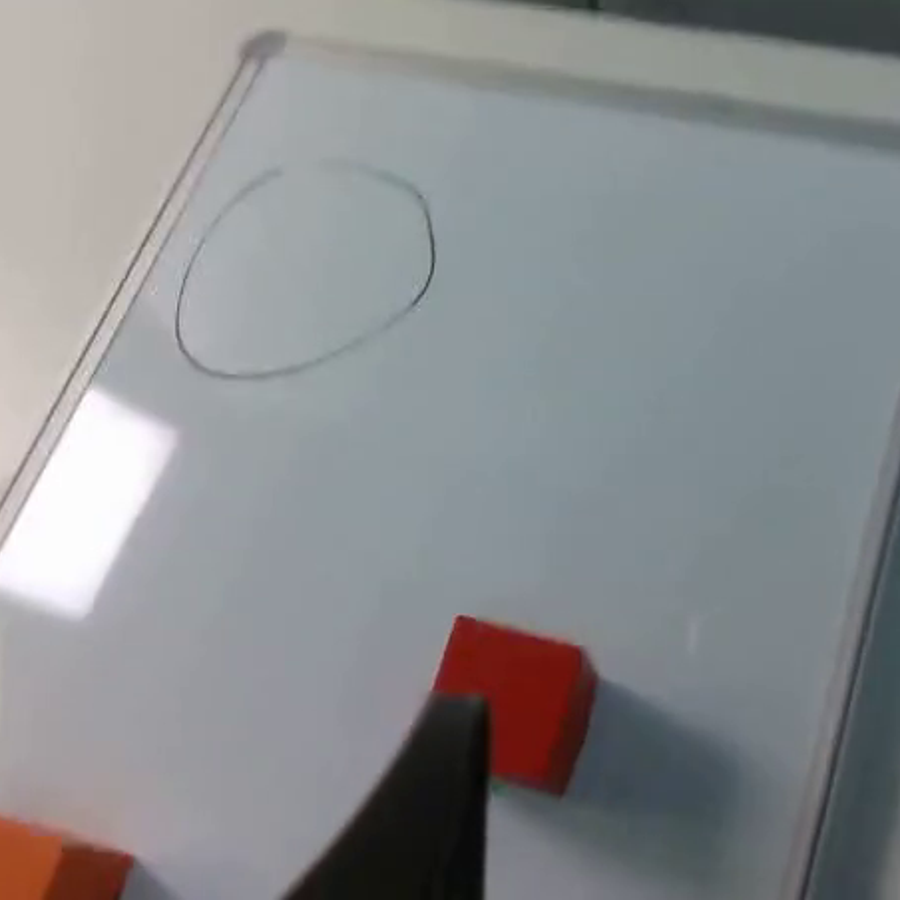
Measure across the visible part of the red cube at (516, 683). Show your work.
Physical span ≈ 5.0 cm
Opposite edges: (493, 774), (529, 634)
Span in pixels = sqrt((529 - 493)^2 + (774 - 634)^2) = 145 px
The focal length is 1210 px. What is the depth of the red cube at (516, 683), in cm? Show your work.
Depth = focal length * physical span / span in pixels = 1210 * 5.0 / 145 = 41.7 cm
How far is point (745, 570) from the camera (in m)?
0.488
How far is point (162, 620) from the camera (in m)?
0.524
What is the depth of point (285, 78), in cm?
65.9
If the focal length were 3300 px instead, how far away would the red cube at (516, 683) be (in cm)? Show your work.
Depth = focal length * physical span / span in pixels = 3300 * 5.0 / 145 = 113.8 cm
